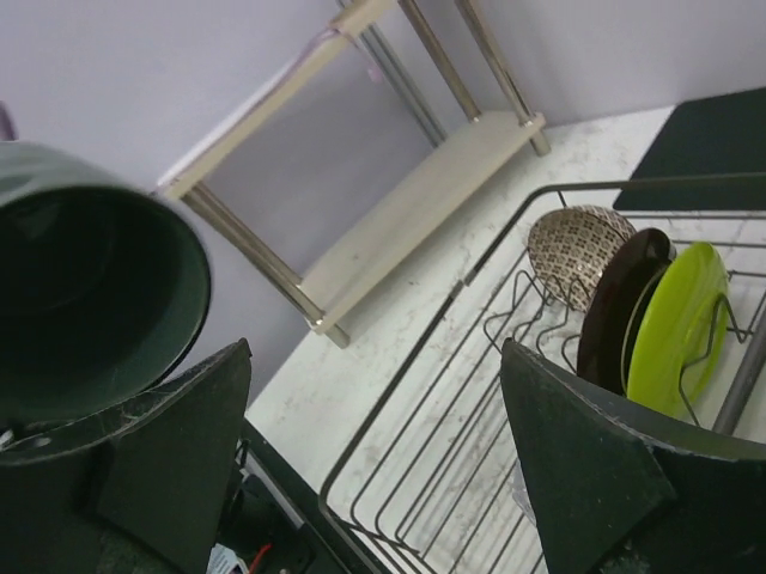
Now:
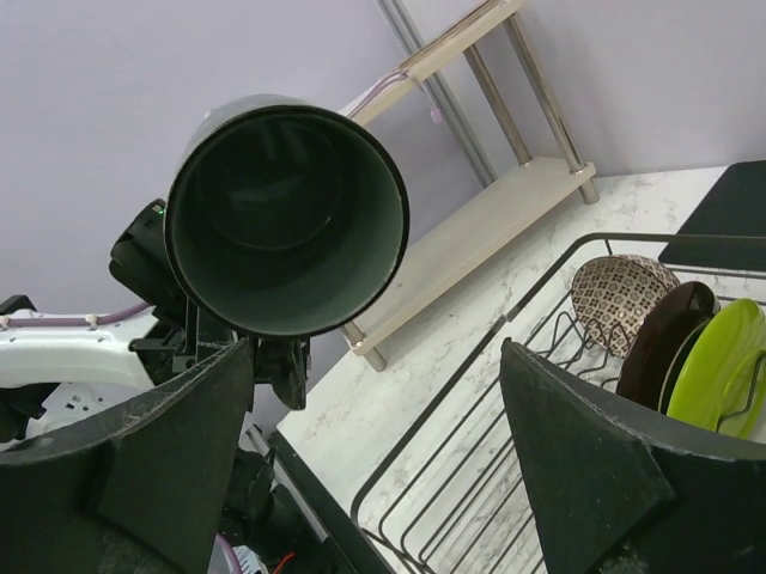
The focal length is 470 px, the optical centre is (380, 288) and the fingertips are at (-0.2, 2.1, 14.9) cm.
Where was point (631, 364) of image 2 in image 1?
[592, 318]
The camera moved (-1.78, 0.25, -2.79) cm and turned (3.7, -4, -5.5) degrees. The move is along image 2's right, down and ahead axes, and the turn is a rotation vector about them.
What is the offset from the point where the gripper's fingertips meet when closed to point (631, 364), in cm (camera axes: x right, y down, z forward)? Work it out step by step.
In image 1: (592, 318)
Lens distortion: small
With the camera's turn undone = (592, 318) rotated by (-3.7, 4, 5.5) degrees = (629, 373)
Disparity in y = 373 − 364 = 9 px, too small to triangulate
Depth ≈ 33.6 cm
Right of the camera ≈ 18.1 cm
Down from the camera ≈ 5.5 cm
From the fingertips = (right, down, depth) − fingertips = (18.1, 5.5, 33.6) − (-0.2, 2.1, 14.9) = (18.3, 3.4, 18.7) cm
Between the fingers? no
